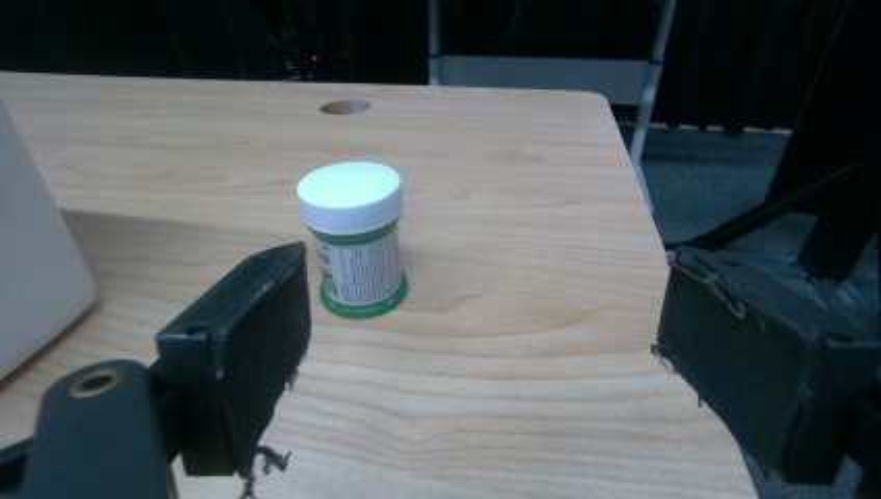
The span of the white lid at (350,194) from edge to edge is 1.5in.
